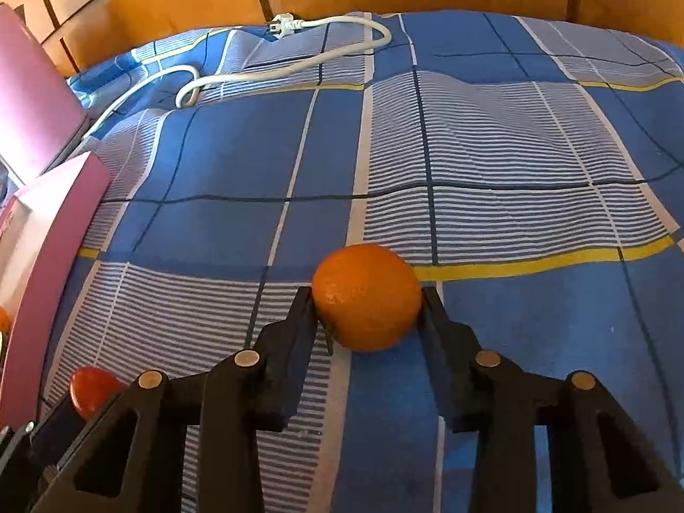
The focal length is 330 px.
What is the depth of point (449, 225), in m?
0.149
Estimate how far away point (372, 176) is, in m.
0.178
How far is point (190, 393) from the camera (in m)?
0.066
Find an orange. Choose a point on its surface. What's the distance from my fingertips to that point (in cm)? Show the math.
Where the fingertips would meet: pixel (368, 298), depth ≈ 12.9 cm
Orange: pixel (365, 289), depth ≈ 9.9 cm
Forward = object depth - fingertip depth = 9.9 - 12.9 = -3.0 cm
Right of the fingertips ≈ -0.1 cm
Down from the fingertips ≈ -1.2 cm
Straight-line distance = √(forward² + right² + down²) = √((-3.0)² + (-0.1)² + (-1.2)²) = 3.2 cm
